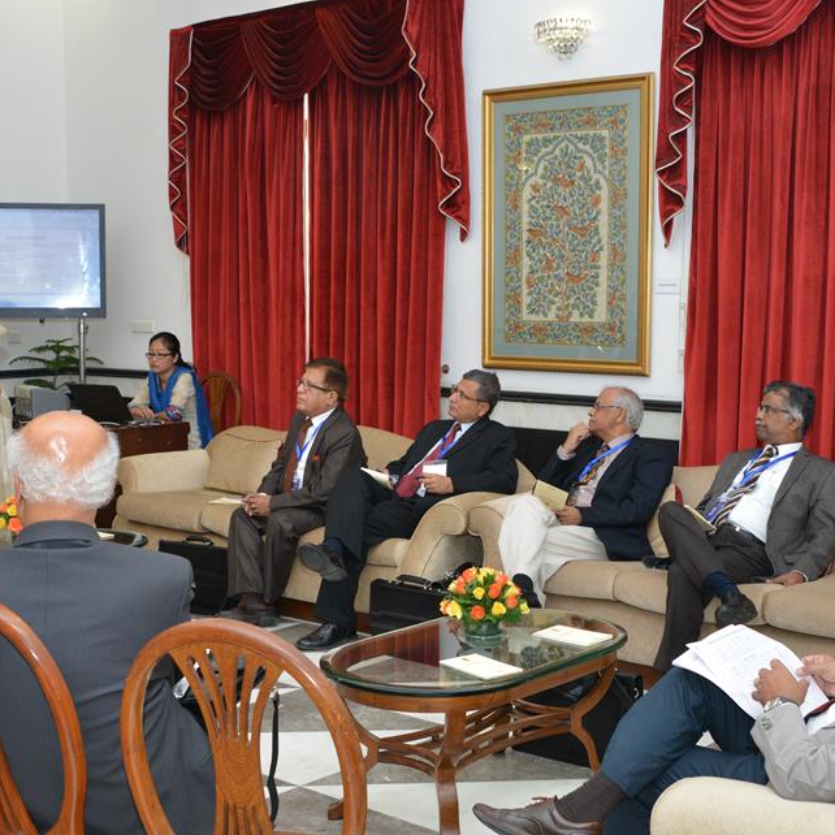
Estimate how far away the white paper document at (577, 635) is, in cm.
432.8
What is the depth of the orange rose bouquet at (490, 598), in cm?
429.3
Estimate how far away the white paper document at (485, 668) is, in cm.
400.4
